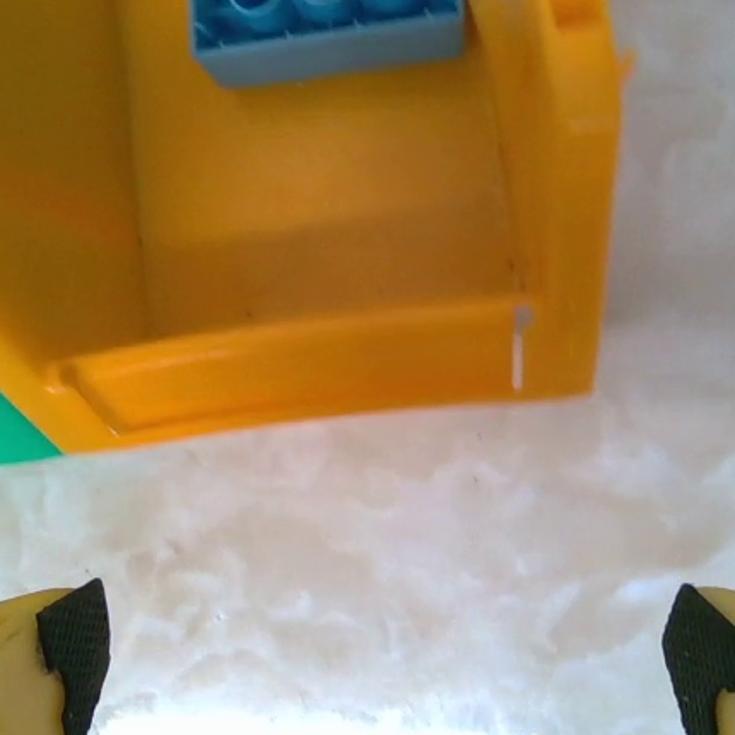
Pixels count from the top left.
The remaining forward travel before the fingers are even with the blue brick at (323, 2) is 10.4cm.
The gripper's vertical error to the blue brick at (323, 2), expressed in its own frame, is 8.1cm up.
The side offset from the fingertips to the blue brick at (323, 2) works out to 1.3cm to the left.
